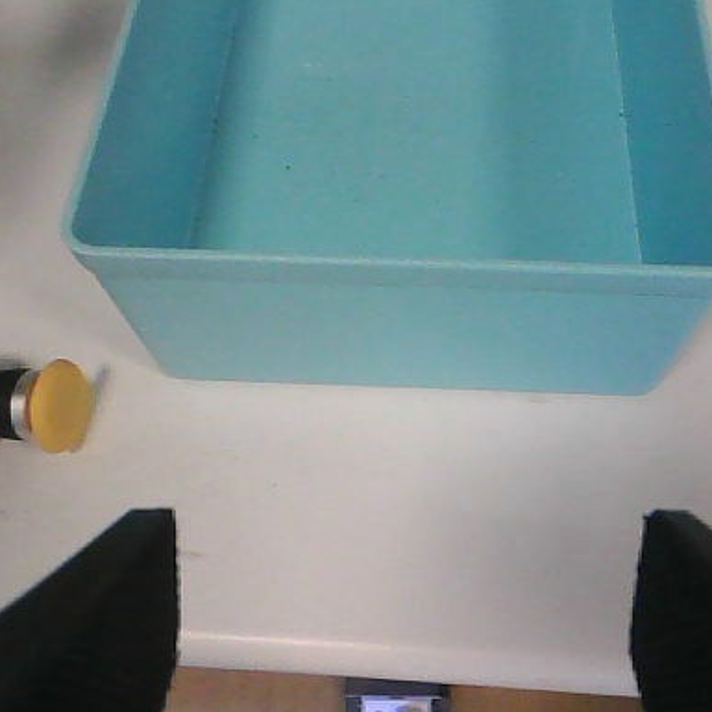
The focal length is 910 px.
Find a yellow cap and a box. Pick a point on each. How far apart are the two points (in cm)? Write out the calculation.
Yellow cap: at (56, 404), depth: about 36.4 cm
Box: at (398, 159), depth: about 46.2 cm
Gap in the image plane: about 18.0 cm
Depth gap = 46.2 - 36.4 = 9.8 cm
Distance = sqrt(gap in the image plane^2 + depth gap^2) = sqrt(18.0^2 + 9.8^2) = 20.5 cm
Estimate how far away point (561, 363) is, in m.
0.37
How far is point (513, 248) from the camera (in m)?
0.43
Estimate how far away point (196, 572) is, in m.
0.36
